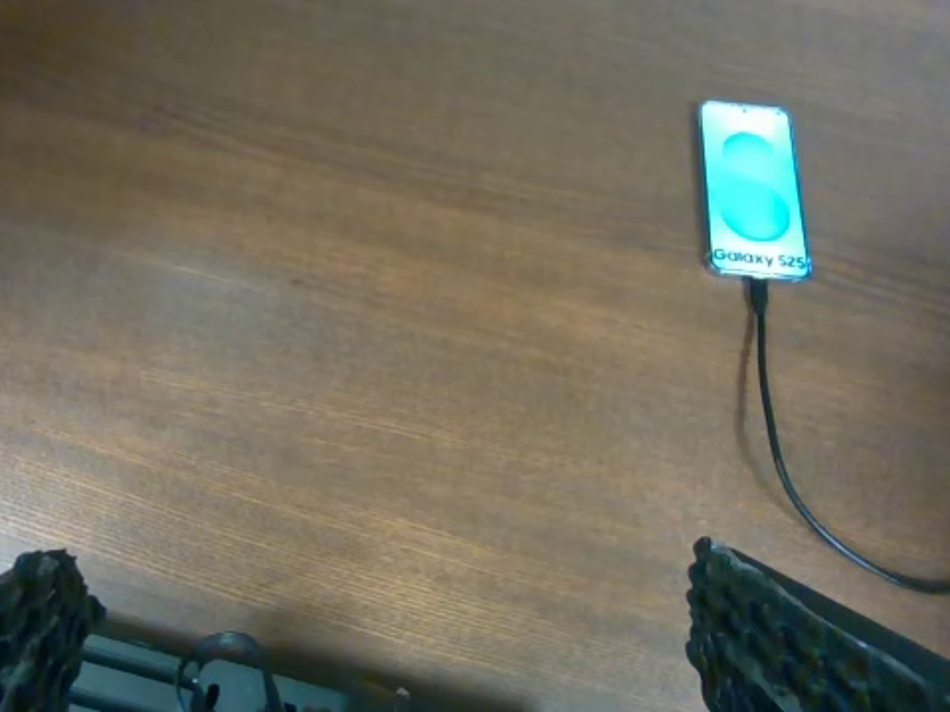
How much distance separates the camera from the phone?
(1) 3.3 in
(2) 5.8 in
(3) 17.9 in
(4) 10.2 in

(3)

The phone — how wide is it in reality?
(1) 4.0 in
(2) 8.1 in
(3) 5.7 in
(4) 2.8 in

(4)

